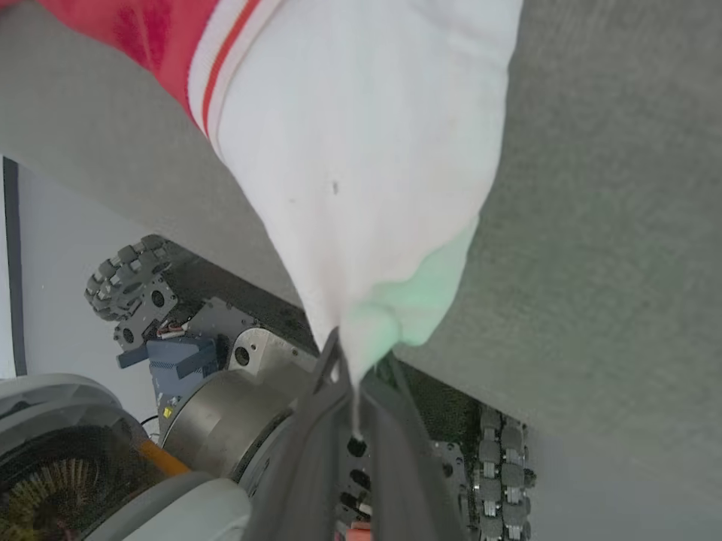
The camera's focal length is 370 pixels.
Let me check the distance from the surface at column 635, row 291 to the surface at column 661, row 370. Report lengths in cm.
I'd say 2.9 cm.
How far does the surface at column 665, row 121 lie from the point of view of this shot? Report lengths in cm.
The camera is 9.9 cm from the surface at column 665, row 121.
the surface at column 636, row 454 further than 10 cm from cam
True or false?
True.
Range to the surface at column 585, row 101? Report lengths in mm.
Around 105 mm.
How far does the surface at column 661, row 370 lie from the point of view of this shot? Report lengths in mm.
Roughly 121 mm from the viewpoint.
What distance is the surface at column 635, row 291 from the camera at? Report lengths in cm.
11.6 cm.
